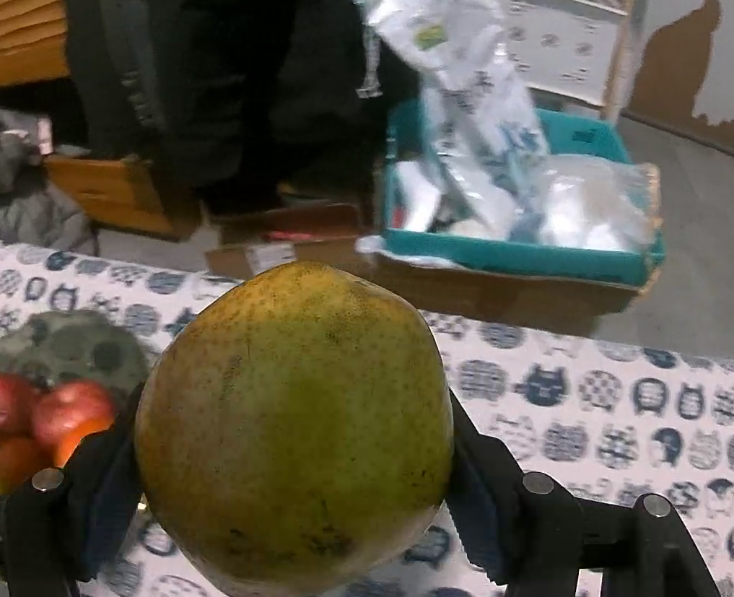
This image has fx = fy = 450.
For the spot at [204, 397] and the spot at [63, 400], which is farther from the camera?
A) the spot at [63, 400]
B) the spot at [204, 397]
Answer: A
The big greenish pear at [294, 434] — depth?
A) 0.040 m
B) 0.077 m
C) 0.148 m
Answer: B
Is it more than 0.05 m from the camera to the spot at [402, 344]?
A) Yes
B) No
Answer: A
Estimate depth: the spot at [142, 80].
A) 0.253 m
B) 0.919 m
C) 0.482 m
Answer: C
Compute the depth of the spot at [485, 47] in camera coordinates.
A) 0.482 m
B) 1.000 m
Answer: A
